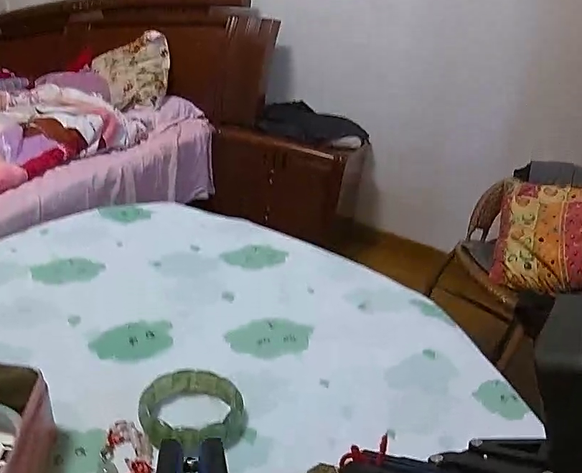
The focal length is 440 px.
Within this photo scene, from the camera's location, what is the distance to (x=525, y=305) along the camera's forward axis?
2.961ft

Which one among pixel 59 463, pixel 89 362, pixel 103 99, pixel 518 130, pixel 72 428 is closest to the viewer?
pixel 59 463

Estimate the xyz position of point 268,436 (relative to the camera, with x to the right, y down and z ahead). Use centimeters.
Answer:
(-1.1, 12.4, 25.7)

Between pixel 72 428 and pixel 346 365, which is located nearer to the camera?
pixel 72 428

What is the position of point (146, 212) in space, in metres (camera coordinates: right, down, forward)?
(-0.168, -0.031, 0.505)

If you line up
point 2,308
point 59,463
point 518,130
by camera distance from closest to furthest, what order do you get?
point 59,463
point 2,308
point 518,130

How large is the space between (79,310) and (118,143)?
1123 mm

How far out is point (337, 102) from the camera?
1.891 m

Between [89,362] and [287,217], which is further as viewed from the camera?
[287,217]

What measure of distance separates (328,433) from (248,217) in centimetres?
153.3

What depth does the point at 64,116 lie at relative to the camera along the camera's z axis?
1.273 meters

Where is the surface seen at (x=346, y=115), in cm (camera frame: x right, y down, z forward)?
(25.9, -53.8, 190.2)

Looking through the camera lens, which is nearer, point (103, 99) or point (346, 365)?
point (346, 365)

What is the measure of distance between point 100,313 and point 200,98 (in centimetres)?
161.0

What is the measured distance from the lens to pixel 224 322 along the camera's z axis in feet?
1.155

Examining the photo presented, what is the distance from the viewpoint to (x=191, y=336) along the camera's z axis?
1.081ft

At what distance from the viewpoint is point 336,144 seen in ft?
5.534

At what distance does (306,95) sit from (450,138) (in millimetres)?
644

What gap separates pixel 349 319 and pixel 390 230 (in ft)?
5.533

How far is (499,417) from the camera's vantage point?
295 mm

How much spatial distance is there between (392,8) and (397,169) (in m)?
0.713

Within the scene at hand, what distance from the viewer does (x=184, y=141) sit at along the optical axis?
154.9cm

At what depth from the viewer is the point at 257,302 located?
1.261ft
